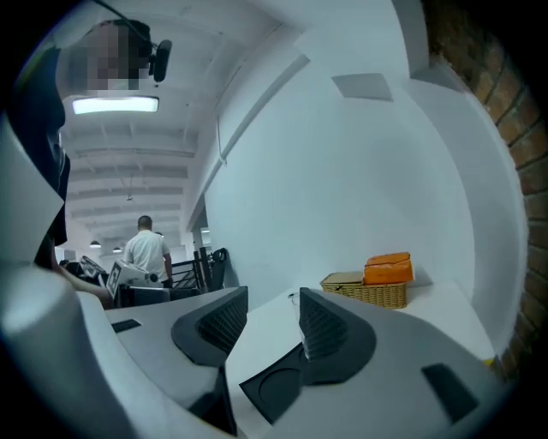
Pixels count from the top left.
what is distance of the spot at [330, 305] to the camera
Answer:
7.3 cm.
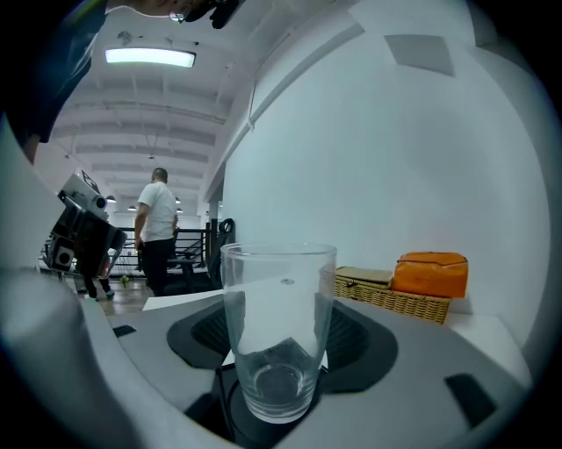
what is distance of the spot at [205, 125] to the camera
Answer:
250.8 cm.
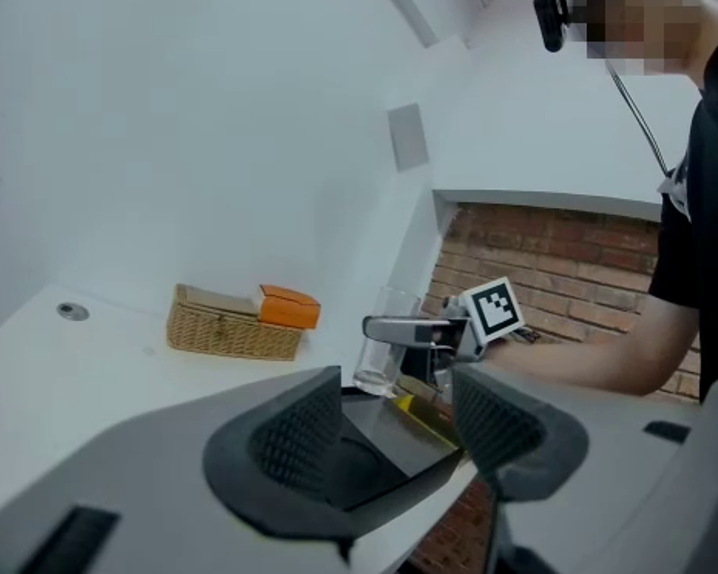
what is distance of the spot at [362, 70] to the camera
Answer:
58.1 cm.
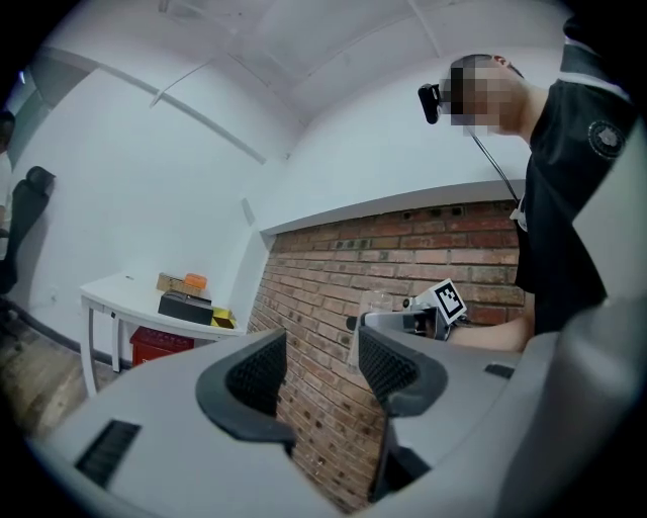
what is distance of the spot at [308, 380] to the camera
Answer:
57.1 cm.
